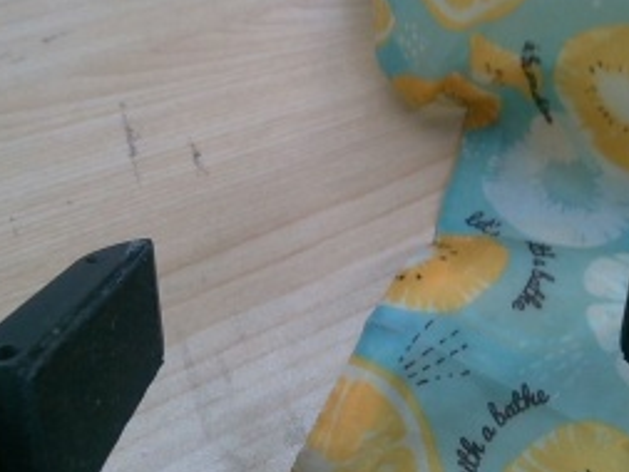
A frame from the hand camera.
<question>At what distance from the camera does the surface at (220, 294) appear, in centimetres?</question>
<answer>around 16.1 centimetres</answer>
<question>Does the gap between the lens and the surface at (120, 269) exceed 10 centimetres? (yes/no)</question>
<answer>no</answer>
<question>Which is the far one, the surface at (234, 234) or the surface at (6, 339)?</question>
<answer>the surface at (234, 234)</answer>
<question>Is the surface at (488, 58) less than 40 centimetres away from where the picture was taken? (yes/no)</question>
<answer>yes</answer>
